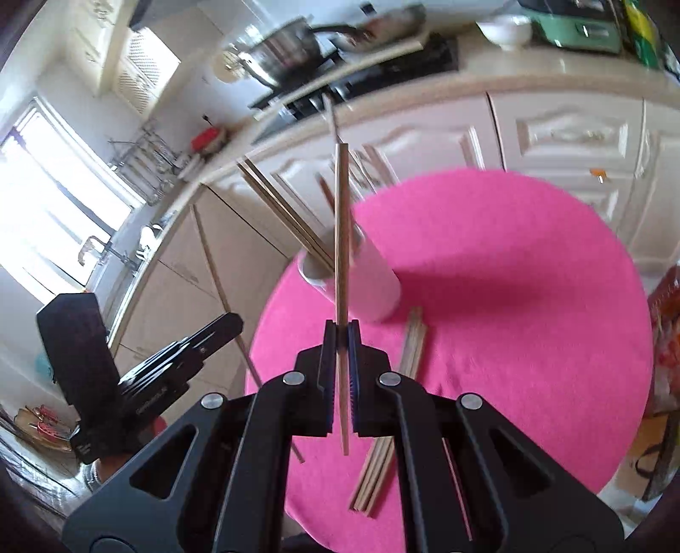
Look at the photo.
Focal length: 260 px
Query: I'm trying to figure out if pixel (233, 209) or pixel (281, 156) is closer to the camera. Which? Answer in a sentence.
Result: Pixel (233, 209) and pixel (281, 156) differ in depth, and the closer of them is pixel (281, 156).
Query: Depth order question: does pixel (226, 203) come after pixel (526, 104) going away from the camera?
Result: yes
Query: What depth does the camera see pixel (477, 141) at? (in meters) Answer in a sentence.
Result: From the viewpoint of this photo, pixel (477, 141) is 0.509 m away.
Query: Range to pixel (123, 204)? (in meters) Answer in a sentence.
Result: The camera depth at pixel (123, 204) is 1.247 m.
Query: At what distance from the camera does pixel (487, 100) appear? (in meters) Answer in a sentence.
Result: Along the camera's viewing axis, pixel (487, 100) is 0.405 m out.
